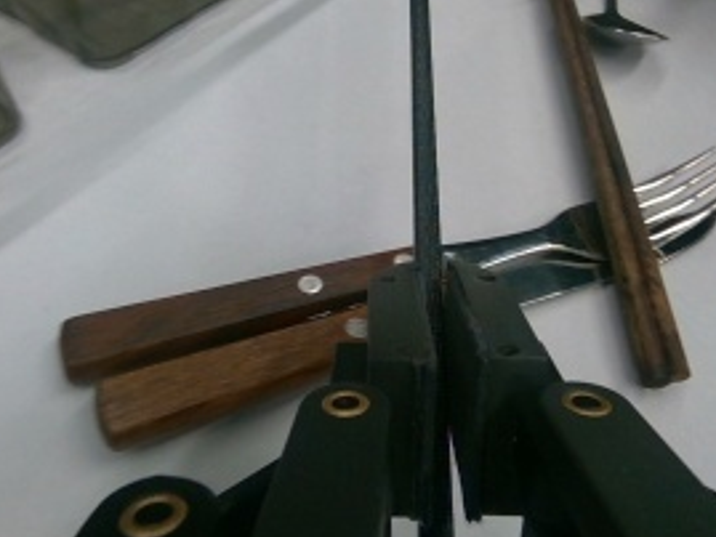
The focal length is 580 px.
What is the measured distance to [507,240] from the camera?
0.574 feet

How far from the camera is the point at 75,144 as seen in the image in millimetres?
184

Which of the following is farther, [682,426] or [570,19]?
[570,19]

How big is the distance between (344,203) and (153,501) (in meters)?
0.133

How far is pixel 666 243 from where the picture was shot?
184 mm

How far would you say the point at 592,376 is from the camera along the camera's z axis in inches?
6.18

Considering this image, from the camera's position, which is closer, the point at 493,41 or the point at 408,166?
the point at 408,166

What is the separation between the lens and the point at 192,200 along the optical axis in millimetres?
177

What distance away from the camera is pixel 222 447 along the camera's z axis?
136 millimetres

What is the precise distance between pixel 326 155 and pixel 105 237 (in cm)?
7.3

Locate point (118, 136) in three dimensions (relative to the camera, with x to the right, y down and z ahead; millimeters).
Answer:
(-77, -42, 188)

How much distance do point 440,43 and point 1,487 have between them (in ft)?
0.686

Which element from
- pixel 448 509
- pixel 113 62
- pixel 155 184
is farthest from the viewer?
pixel 113 62

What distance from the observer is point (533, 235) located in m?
0.177

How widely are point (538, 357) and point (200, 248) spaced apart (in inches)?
4.59

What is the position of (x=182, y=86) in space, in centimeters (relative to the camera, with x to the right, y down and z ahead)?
(-6.1, -6.4, 20.5)

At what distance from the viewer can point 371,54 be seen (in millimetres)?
227

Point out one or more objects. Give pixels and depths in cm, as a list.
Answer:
- knife (214, 386): 13.1 cm
- fork (666, 195): 19.5 cm
- thin black chopstick (424, 115): 12.7 cm
